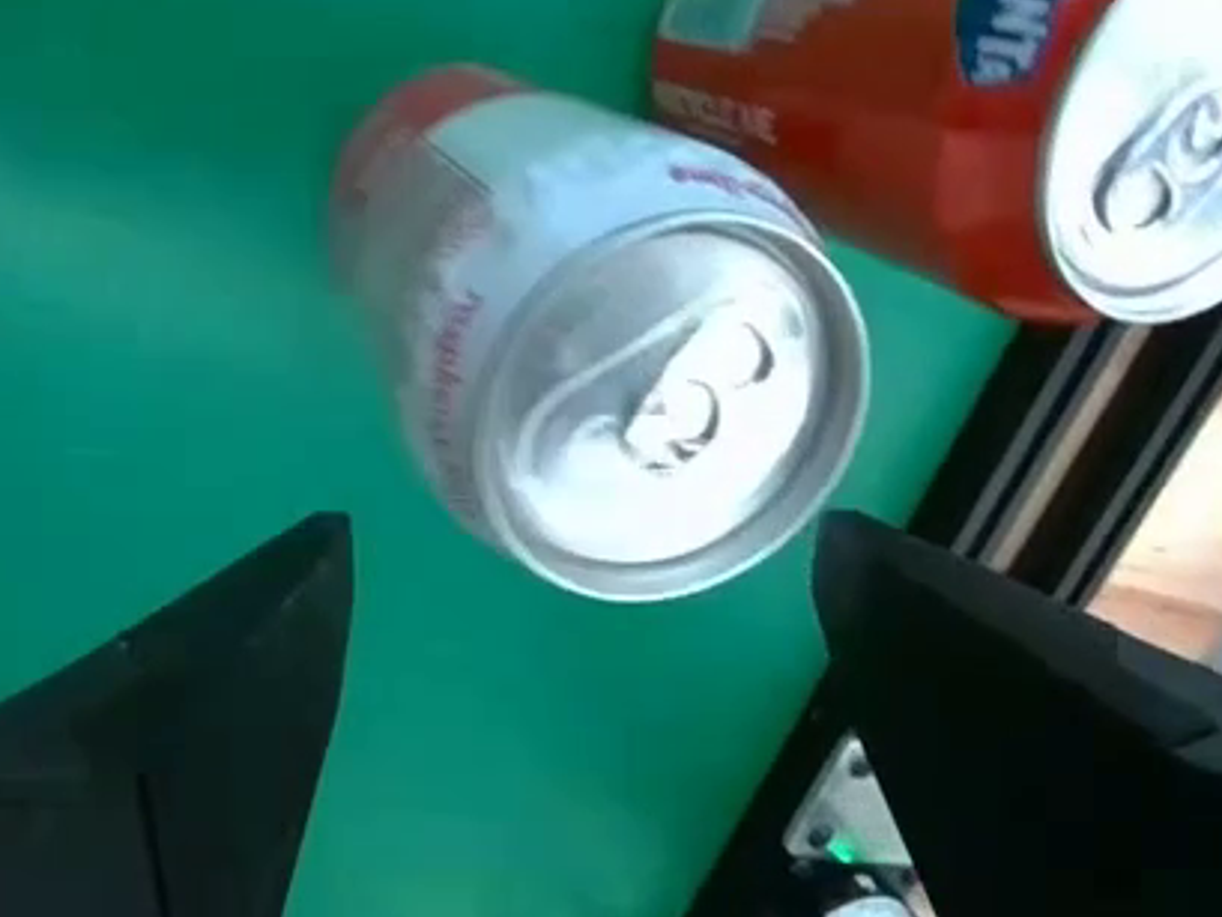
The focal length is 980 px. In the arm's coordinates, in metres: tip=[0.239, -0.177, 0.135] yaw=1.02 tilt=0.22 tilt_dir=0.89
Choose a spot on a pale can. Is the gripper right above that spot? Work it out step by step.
Pale can: at (608, 377)
Spot straight below the gripper: (568, 500)
Error right in the image ≈ 0.005 m
Error up in the image ≈ 0.017 m
Image right, in the arm's axes = (cos(yaw), sin(yaw)) = (cos(1.02), sin(1.02)) = (0.523, 0.852)
Image up, in the arm's axes = (-sin(yaw), cos(yaw)) = (-0.852, 0.523)
Move = error right × image right + error up × image up = 0.005 × (0.523, 0.852) + 0.017 × (-0.852, 0.523) = (-0.012, 0.013) m
Target = tip + move = (0.239, -0.177) + (-0.012, 0.013) = (0.227, -0.164) m
Distance to move = √((-0.012)² + 0.013²) = 0.018 m
Lined up (within 0.02 m)? 0.018 < 0.02, so yes
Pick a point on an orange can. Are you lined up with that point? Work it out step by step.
Orange can: at (1059, 109)
Spot straight below the gripper: (568, 500)
Error right in the image ≈ 0.069 m
Error up in the image ≈ 0.047 m
Image right, in the arm's axes = (cos(yaw), sin(yaw)) = (cos(1.02), sin(1.02)) = (0.523, 0.852)
Image up, in the arm's axes = (-sin(yaw), cos(yaw)) = (-0.852, 0.523)
Move = error right × image right + error up × image up = 0.069 × (0.523, 0.852) + 0.047 × (-0.852, 0.523) = (-0.004, 0.083) m
Target = tip + move = (0.239, -0.177) + (-0.004, 0.083) = (0.235, -0.094) m
Distance to move = √((-0.004)² + 0.083²) = 0.083 m
Lined up (within 0.02 m)? 0.083 ≥ 0.02, so no
